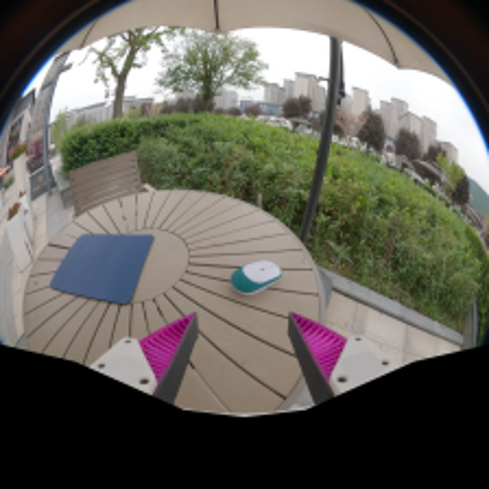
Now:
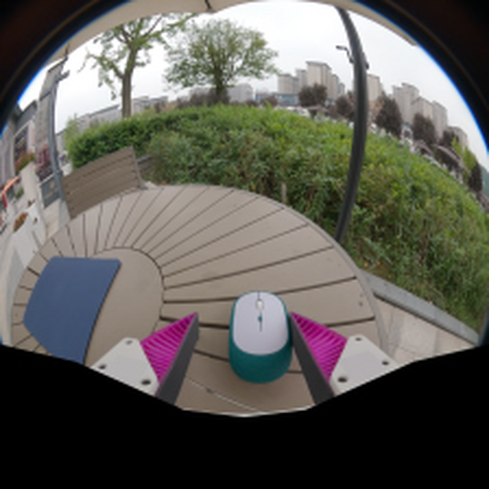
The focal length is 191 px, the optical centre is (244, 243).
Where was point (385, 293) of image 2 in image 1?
[347, 290]
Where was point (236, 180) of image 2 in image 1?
[218, 187]
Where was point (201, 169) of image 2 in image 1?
[186, 175]
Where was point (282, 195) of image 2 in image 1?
[258, 203]
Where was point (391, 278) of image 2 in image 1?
[356, 278]
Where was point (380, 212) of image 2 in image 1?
[345, 221]
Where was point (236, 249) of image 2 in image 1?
[230, 232]
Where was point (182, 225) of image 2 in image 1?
[193, 217]
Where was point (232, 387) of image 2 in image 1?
[234, 294]
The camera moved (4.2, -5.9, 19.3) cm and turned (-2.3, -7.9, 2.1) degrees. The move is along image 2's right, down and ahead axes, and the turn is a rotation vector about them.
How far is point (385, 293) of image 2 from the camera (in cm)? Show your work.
Same point in image 1: (347, 290)
Lens distortion: too large to triangulate
Estimated depth ≈ 102.9 cm
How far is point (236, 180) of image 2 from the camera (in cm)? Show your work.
Same point in image 1: (218, 187)
Lens distortion: small
With the camera's turn undone = (218, 187) rotated by (2.3, 7.9, -2.1) degrees = (242, 180)
Disparity in x = 242 - 236 = 6 px, too small to triangulate
Estimated depth ≈ 178.6 cm
